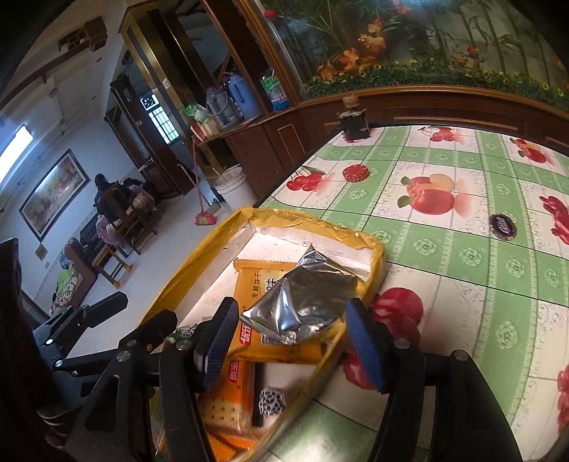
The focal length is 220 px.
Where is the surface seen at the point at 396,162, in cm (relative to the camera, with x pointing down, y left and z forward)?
(-12.6, -16.3, 29.1)

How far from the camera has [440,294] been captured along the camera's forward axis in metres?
0.145

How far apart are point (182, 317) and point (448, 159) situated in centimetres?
43.4

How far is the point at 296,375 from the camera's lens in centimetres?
14.9

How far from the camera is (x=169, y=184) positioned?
10.465 ft

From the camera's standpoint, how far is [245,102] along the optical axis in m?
1.227

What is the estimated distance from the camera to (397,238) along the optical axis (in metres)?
0.202

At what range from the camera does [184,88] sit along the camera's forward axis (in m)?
1.396

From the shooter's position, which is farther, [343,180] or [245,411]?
[343,180]

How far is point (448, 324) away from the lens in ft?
0.414

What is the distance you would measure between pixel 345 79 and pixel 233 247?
3.648 feet

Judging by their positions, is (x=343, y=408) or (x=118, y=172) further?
(x=118, y=172)

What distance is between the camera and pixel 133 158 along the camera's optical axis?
336.1 centimetres

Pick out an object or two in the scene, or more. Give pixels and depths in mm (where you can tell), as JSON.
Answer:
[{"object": "dark round disc", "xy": [502, 226]}, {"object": "orange biscuit pack", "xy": [256, 283], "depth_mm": 174}, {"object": "dark jar", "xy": [351, 123], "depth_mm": 383}, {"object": "silver foil packet", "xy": [303, 299], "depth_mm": 144}, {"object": "green fruit-print cloth", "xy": [462, 219], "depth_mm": 178}]

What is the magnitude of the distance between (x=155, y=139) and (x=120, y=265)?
1.994 meters

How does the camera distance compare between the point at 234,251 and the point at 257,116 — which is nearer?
the point at 234,251

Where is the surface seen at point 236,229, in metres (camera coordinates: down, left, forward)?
(-0.020, 0.067, 0.267)

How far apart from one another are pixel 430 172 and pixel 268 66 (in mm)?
1354
